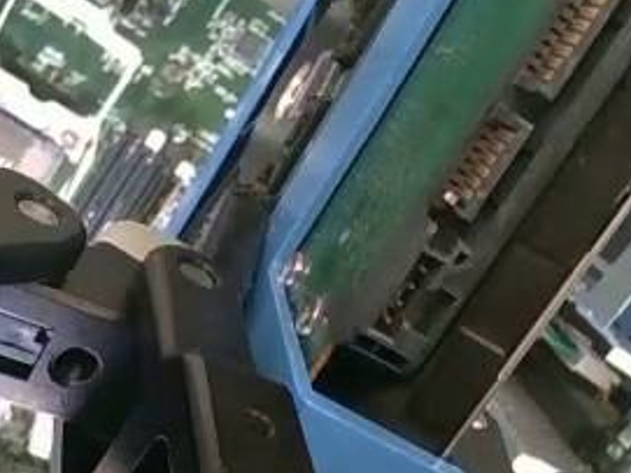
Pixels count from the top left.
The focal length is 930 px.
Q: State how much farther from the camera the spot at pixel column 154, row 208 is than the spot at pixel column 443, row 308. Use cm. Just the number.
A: 36.9
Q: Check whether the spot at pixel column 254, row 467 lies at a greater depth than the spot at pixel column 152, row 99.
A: no
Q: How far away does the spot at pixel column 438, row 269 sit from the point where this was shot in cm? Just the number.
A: 12.2
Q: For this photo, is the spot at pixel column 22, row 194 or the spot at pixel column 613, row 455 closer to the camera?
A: spot at pixel column 22, row 194
